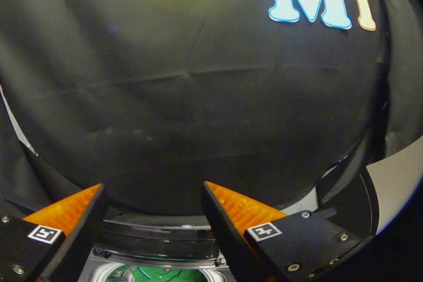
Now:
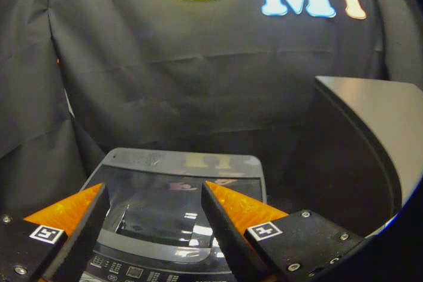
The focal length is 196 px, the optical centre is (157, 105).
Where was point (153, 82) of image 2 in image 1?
[123, 107]
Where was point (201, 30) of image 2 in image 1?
[188, 37]
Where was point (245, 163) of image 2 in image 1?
hidden
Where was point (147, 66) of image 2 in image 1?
[114, 87]
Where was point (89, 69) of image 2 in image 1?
[39, 95]
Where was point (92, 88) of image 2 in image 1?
[45, 118]
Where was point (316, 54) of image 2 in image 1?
[324, 72]
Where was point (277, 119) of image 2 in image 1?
[270, 143]
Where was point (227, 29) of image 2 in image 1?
[223, 37]
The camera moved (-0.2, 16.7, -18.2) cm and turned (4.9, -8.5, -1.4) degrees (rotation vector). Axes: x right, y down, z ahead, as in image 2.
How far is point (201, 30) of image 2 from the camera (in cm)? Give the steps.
In image 1: (188, 37)
Lens distortion: too large to triangulate
Estimated depth ≈ 71.1 cm
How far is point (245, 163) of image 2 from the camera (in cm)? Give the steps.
In image 1: hidden, so can't triangulate
Estimated depth ≈ 37.1 cm
